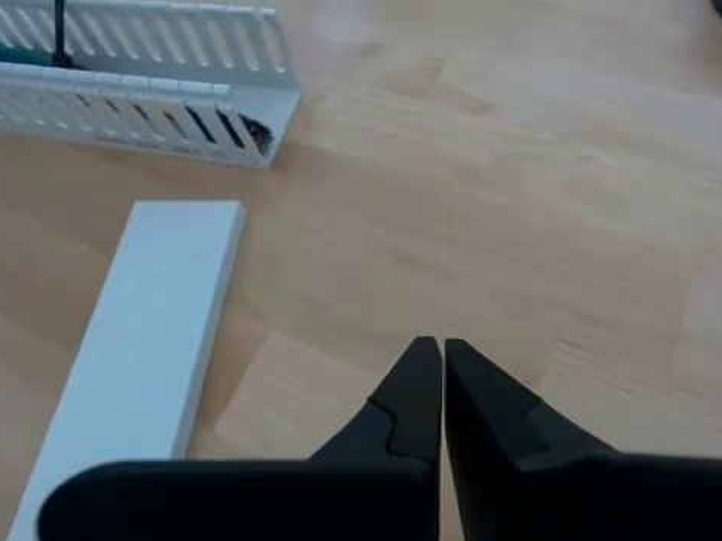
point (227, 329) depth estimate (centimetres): 21
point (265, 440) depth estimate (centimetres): 19
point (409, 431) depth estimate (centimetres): 6
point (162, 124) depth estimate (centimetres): 24
